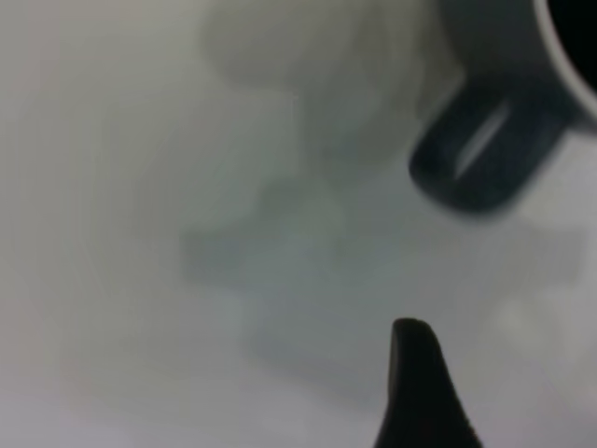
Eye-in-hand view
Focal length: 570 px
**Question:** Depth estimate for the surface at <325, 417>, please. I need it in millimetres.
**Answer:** It's about 270 millimetres away.

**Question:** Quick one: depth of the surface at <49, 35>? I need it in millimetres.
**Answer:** The camera is 224 millimetres from the surface at <49, 35>.

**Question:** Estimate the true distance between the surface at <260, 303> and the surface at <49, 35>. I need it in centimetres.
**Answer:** 13.8 centimetres or so.

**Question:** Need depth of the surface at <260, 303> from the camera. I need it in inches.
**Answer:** The surface at <260, 303> sits about 10.0 inches away.

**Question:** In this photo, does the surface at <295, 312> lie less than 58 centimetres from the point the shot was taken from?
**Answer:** yes

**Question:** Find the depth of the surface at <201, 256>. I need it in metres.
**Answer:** The camera is 0.249 metres from the surface at <201, 256>.

